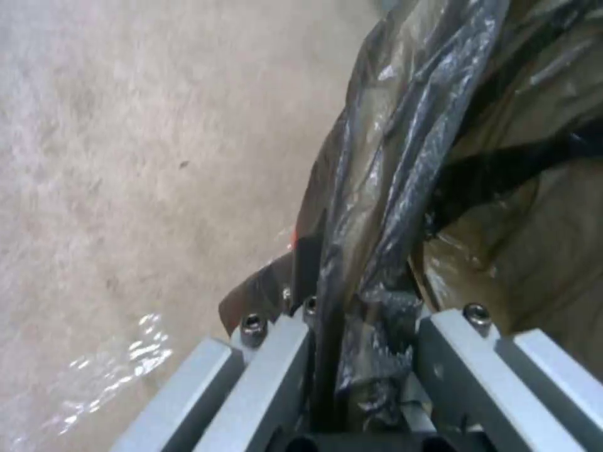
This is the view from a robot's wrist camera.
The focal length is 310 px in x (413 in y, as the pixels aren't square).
the spot at column 156, row 114 depth:
43.2cm
camera range to the spot at column 93, row 238:
34.9cm
nearer item, the spot at column 29, row 350 vs the spot at column 245, row 112:
the spot at column 29, row 350
depth reading for the spot at column 41, row 41:
41.3cm
the spot at column 178, row 172 range from camera:
41.2cm
sensor-to-spot at column 263, row 243 distance:
42.1cm
measured distance the spot at column 156, row 114 to the spot at column 93, row 238:
15.8cm
